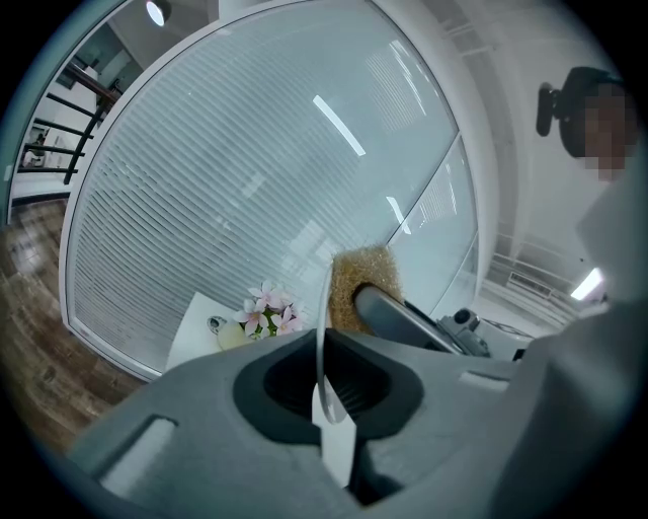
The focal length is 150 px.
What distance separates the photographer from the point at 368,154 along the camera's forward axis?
500 millimetres

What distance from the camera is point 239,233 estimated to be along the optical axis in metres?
0.425

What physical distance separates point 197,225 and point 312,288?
1.470 feet

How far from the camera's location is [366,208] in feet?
1.882

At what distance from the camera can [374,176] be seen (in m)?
0.541

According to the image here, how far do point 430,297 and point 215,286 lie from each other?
56.08 inches

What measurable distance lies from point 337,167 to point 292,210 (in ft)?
0.705

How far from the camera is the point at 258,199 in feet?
1.366

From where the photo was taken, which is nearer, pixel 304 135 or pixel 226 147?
pixel 226 147

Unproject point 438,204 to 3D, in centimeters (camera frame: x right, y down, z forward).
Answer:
(68.6, -31.3, 76.1)

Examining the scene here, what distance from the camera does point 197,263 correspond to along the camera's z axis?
39.5cm

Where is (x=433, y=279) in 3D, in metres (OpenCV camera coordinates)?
(0.834, 0.173, 1.009)

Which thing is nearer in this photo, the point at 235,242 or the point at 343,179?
the point at 235,242

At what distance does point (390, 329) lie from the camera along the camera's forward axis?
0.099 metres

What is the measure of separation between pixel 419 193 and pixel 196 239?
3.109 feet

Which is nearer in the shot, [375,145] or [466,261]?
[375,145]

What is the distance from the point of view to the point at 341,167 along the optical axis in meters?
0.482
